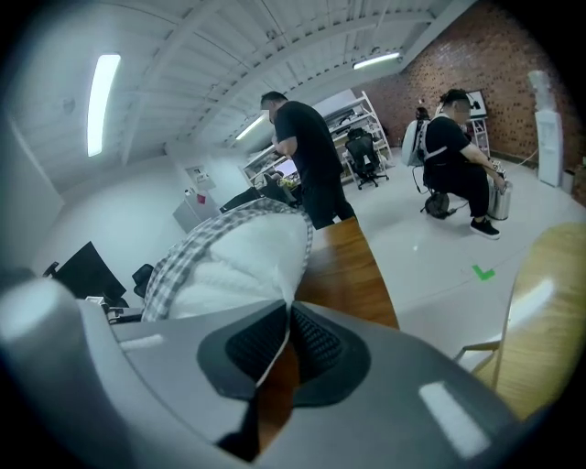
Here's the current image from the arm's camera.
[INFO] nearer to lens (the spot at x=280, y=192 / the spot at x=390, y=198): The spot at x=390, y=198.
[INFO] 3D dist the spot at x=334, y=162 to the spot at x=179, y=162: 3.0 m.
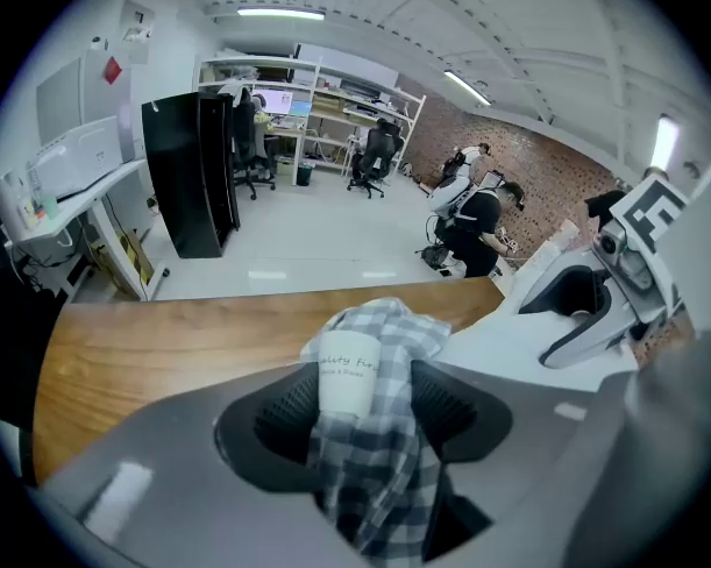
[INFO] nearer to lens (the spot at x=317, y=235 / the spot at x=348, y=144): The spot at x=317, y=235.
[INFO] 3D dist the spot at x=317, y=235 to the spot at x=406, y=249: 0.9 m.
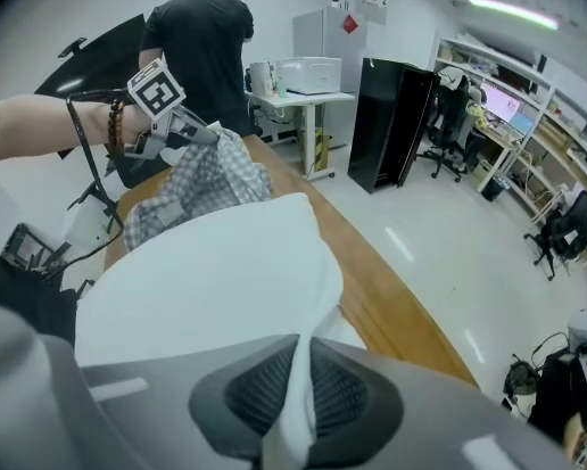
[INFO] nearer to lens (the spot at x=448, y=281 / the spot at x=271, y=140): The spot at x=448, y=281.
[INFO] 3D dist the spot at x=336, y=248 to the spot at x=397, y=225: 1.2 m.
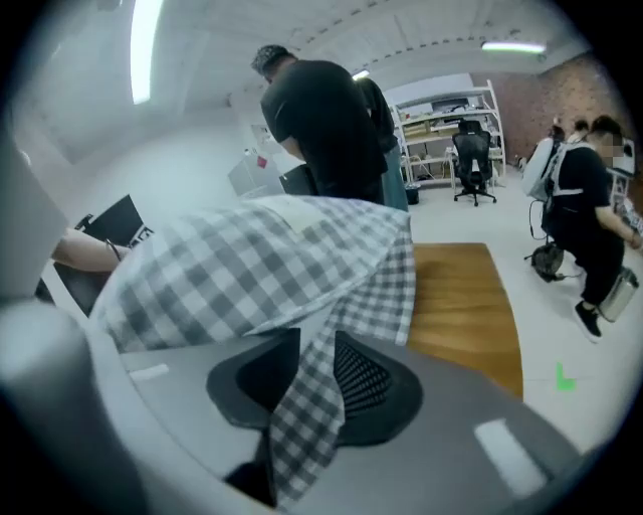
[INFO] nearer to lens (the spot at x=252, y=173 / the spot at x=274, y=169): The spot at x=252, y=173.
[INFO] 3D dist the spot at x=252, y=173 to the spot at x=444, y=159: 3.2 m.
